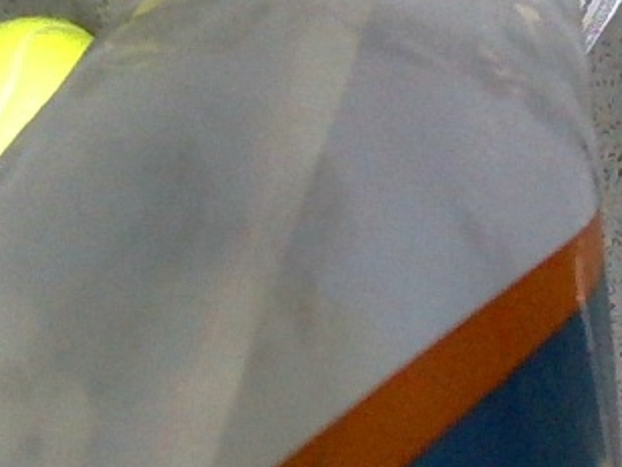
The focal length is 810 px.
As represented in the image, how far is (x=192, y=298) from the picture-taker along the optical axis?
0.07 meters

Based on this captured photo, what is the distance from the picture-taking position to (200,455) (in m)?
0.06

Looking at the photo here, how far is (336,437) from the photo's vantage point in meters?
0.06

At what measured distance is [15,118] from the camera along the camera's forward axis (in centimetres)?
33.1

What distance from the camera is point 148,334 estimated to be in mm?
69

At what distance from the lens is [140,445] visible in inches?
2.48

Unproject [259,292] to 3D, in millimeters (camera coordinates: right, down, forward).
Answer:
(-4, 5, 71)

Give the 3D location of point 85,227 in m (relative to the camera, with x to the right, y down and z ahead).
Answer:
(-0.020, 0.000, 0.077)

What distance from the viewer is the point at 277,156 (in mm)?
80

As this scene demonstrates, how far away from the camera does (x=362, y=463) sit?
0.206ft

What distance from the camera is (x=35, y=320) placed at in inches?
2.82
